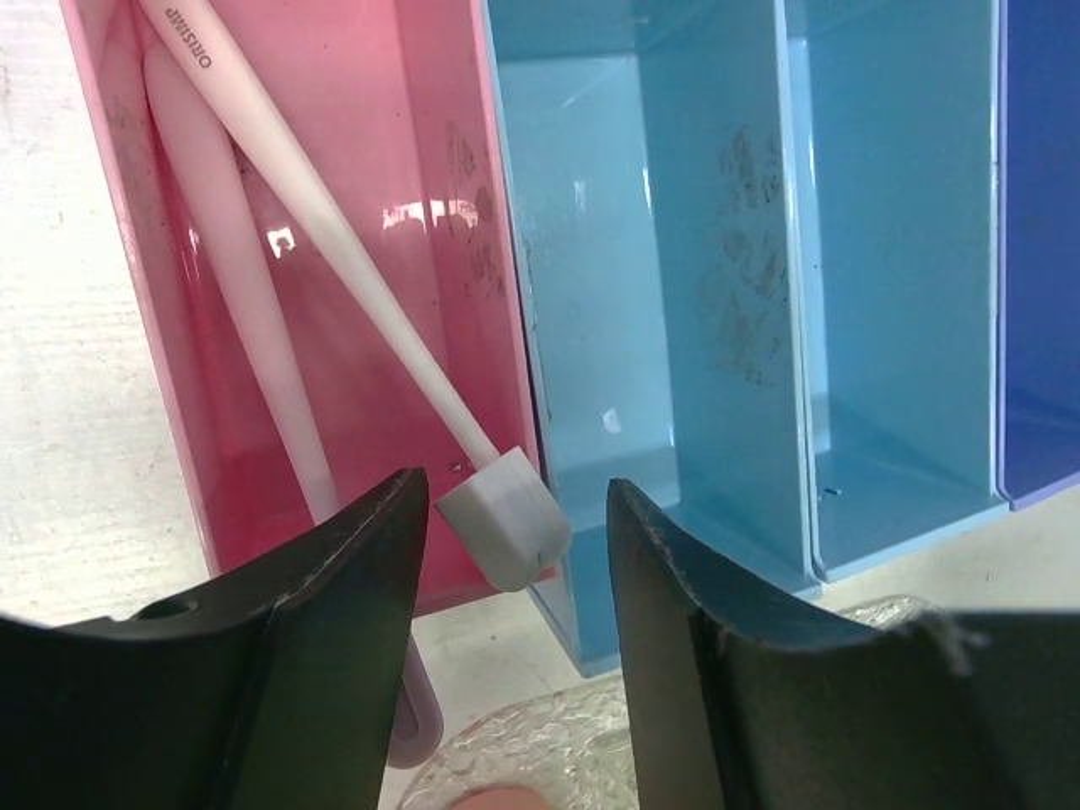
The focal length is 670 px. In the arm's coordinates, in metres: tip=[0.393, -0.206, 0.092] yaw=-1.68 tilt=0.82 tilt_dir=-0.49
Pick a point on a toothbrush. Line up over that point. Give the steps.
Toothbrush: pixel (503, 513)
Where the gripper would land: (514, 488)
Error right in the picture ≈ -0.006 m
Error up in the picture ≈ -0.004 m
Picture right, in the arm's axes = (cos(yaw), sin(yaw)) = (cos(-1.68), sin(-1.68)) = (-0.109, -0.994)
Picture up, in the arm's axes = (-sin(yaw), cos(yaw)) = (0.994, -0.109)
Move = error right · picture right + error up · picture up = -0.006 · (-0.109, -0.994) + (-0.004) · (0.994, -0.109) = (-0.003, 0.006) m
Target = tip + move = (0.393, -0.206) + (-0.003, 0.006) = (0.390, -0.200) m
Distance to move = √((-0.003)² + 0.006²) = 0.007 m
Lined up already (within 0.02 m)? 0.007 < 0.02, so yes
